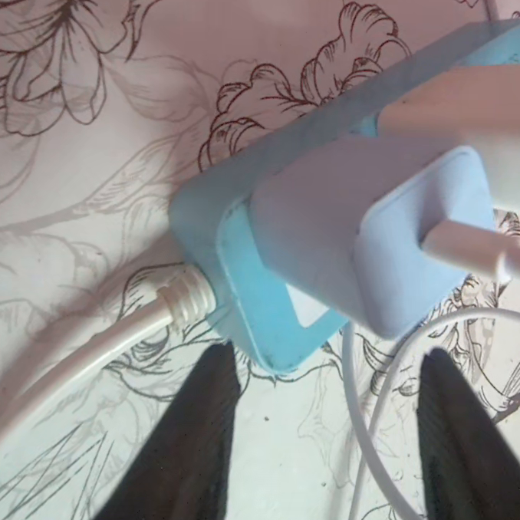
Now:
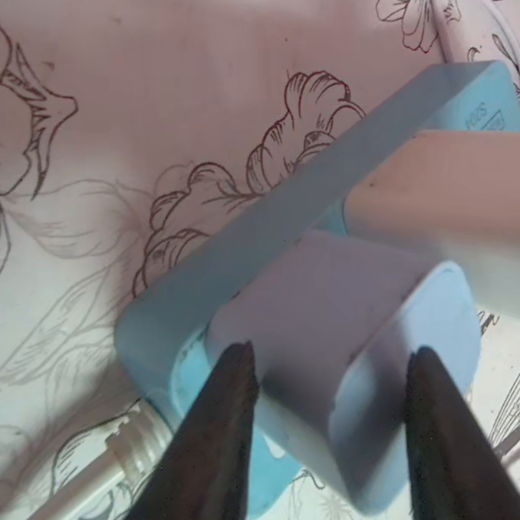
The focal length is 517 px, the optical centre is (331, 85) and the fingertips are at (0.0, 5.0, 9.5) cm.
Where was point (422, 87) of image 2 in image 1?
[464, 36]
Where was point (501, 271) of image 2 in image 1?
[514, 158]
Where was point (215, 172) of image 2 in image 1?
[274, 73]
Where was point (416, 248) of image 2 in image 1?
[440, 140]
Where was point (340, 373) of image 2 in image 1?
[366, 208]
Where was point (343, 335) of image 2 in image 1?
[370, 188]
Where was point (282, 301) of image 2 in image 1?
[319, 175]
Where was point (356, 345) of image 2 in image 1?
[381, 192]
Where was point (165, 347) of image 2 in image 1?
[214, 209]
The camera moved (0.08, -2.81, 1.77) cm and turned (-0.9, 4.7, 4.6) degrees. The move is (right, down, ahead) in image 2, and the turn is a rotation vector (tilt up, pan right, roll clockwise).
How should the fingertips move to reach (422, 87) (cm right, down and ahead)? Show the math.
In image 1: (464, 36)
Lens distortion: small
With the camera's turn undone = (464, 36) rotated by (0.9, -4.7, -4.6) degrees = (415, 20)
Parallax in y = 20 − 87 = -67 px
Pixels from centre = 20 − 85 = -65 px
Depth = (focal length × move down − pixels from centre × move ahead) ÷ parallax = (517 × (-2.81) − (-65) × 1.77) ÷ (-67) = (-1452.77 − (-115.05)) ÷ (-67) = -1337.72 ÷ (-67) = 20.0 cm
Right of the camera = (x − centre x) × depth ÷ focal length = (422 − 331) × 20.0 ÷ 517 = 3.5 cm
Down from the camera = (y − centre y) × depth ÷ focal length = (87 − 85) × 20.0 ÷ 517 = 0.1 cm
Offset = (right, down, depth) − fingertips = (3.5, 0.1, 20.0) − (0.0, 5.0, 9.5) = (3.5, -4.9, 10.5) cm
Between the fingers? no
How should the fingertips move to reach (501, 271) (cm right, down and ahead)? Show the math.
In image 1: (514, 158)
Lens distortion: small
With the camera's turn undone = (514, 158) rotated by (0.9, -4.7, -4.6) degrees = (472, 135)
Parallax in y = 135 − 271 = -136 px
Pixels from centre = 135 − 85 = 50 px
Depth = (focal length × move down − pixels from centre × move ahead) ÷ parallax = (517 × (-2.81) − 50 × 1.77) ÷ (-136) = (-1452.77 − 88.5) ÷ (-136) = -1541.27 ÷ (-136) = 11.3 cm
Right of the camera ≈ 3.7 cm
Down from the camera ≈ 3.8 cm
Offset = (right, down, depth) − fingertips = (3.7, 3.8, 11.3) − (0.0, 5.0, 9.5) = (3.7, -1.2, 1.8) cm
Between the fingers? no
